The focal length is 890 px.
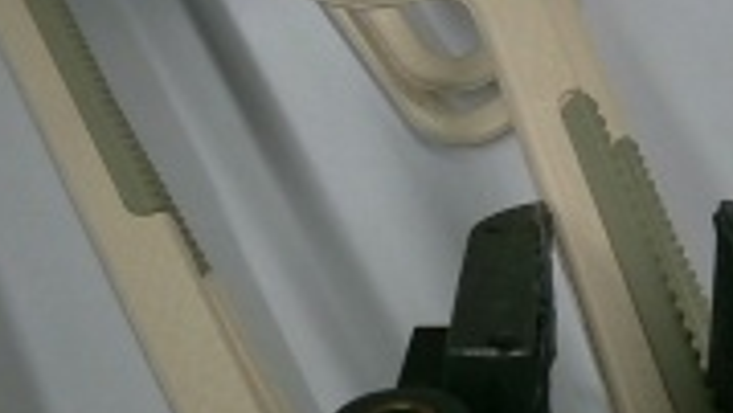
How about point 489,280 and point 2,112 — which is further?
point 2,112

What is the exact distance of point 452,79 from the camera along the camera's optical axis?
16.8cm

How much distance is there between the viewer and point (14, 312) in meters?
0.161

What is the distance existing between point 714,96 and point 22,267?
0.419 ft

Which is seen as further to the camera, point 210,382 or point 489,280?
point 210,382

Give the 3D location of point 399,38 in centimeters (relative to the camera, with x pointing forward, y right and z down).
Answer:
(17.2, 0.7, -3.2)

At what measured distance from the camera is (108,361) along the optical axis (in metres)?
0.154

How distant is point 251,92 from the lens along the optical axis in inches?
6.87

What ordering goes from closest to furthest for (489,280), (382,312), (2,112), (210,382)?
(489,280), (210,382), (382,312), (2,112)

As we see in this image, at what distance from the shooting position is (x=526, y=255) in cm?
8.9

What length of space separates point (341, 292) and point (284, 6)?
6.1 centimetres

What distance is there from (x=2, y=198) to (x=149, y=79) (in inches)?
1.28

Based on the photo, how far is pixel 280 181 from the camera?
166 millimetres

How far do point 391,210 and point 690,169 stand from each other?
0.056 m

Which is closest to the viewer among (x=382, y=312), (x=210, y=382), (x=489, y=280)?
(x=489, y=280)

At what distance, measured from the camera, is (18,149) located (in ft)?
0.566

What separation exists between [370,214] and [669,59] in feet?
0.219

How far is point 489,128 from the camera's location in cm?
16.5

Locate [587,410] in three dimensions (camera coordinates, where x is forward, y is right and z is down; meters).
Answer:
(0.138, 0.035, 0.033)

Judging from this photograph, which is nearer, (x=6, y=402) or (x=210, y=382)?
(x=210, y=382)

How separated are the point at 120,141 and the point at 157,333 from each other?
3.7 cm

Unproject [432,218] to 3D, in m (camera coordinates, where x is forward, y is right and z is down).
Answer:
(0.161, 0.012, 0.002)

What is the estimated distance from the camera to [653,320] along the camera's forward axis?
9.1 cm
